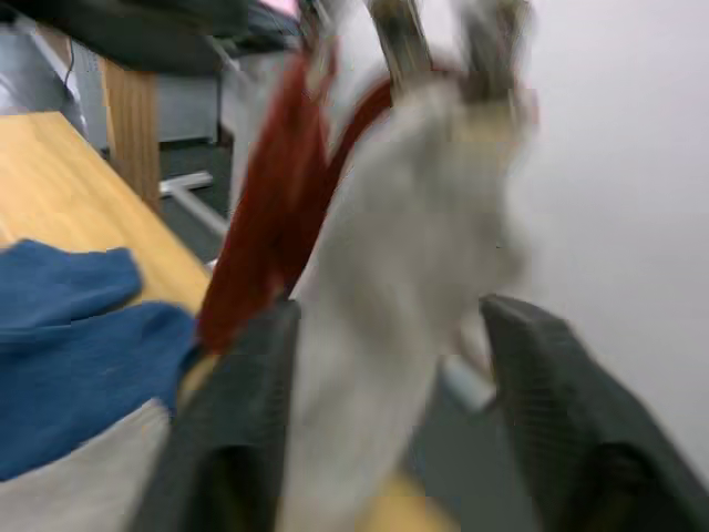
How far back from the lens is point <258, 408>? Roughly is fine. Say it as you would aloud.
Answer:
sixty-three millimetres
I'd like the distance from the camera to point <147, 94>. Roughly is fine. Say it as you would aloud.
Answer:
four hundred eighteen millimetres
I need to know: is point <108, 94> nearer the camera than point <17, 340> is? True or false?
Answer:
false
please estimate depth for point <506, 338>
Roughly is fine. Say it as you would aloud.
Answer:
eighty-nine millimetres
